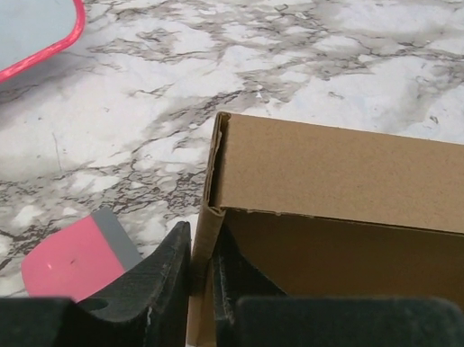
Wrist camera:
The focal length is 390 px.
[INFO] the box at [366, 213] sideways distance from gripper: Right 4.5 cm
